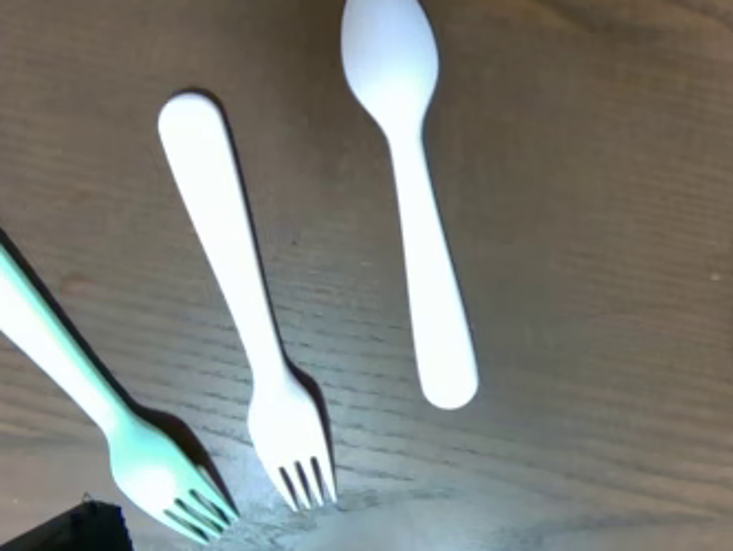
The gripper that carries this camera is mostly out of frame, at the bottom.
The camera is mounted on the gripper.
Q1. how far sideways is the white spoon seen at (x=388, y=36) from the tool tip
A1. Should be 2.3 centimetres to the left.

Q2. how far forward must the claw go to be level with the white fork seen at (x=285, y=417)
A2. Approx. 15.0 centimetres.

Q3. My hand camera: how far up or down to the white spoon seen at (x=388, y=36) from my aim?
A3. Nudge it 4.1 centimetres up.

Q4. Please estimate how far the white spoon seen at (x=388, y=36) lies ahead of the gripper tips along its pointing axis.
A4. 19.7 centimetres along the approach axis.

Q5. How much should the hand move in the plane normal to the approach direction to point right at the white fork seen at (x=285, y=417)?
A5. Go 6.4 centimetres to the left and 9.0 centimetres down.

